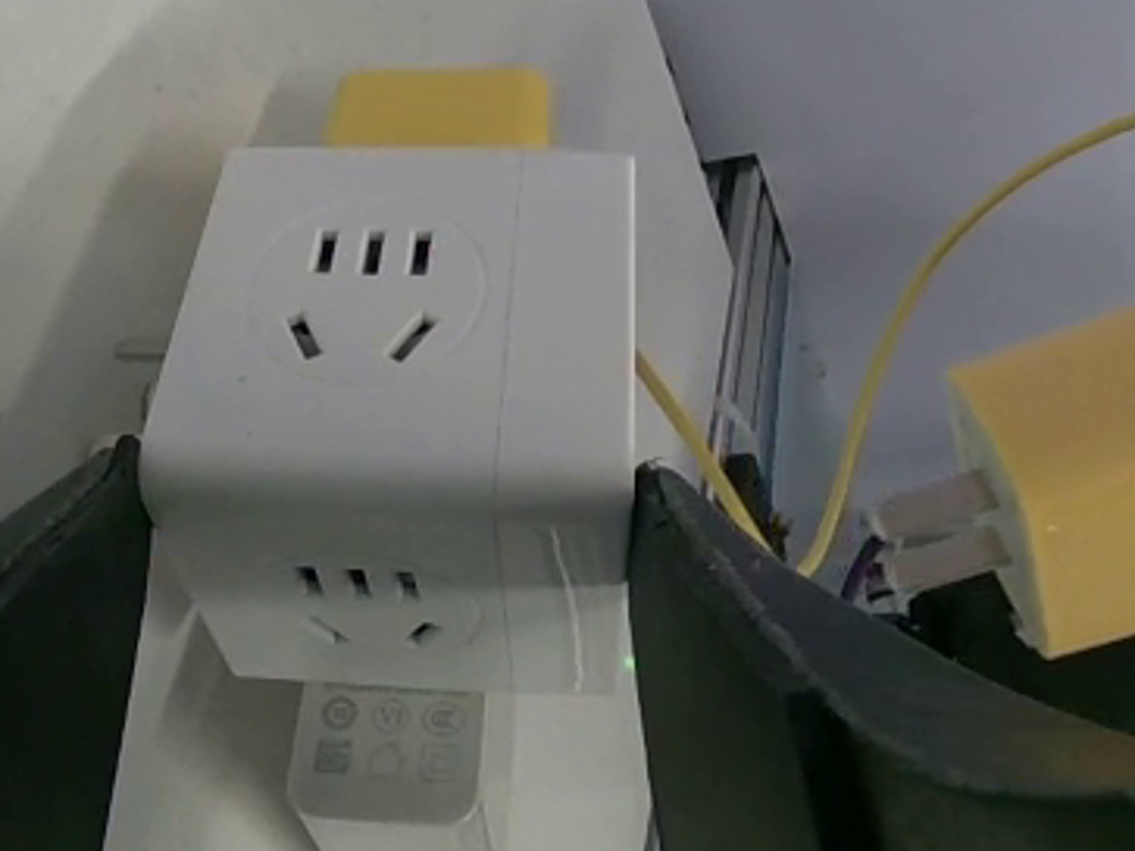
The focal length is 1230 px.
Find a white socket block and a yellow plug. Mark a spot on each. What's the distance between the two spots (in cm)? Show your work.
White socket block: pixel (389, 442), depth ≈ 14.1 cm
Yellow plug: pixel (1130, 427), depth ≈ 14.2 cm
Gap across the image ≈ 8.6 cm
Depth gap = 14.2 − 14.1 = 0.1 cm
Total distance = √(gap across the image² + depth gap²) = √(8.6² + 0.1²) = 8.6 cm
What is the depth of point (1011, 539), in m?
0.155
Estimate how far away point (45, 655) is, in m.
0.086
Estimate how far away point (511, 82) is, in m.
0.214
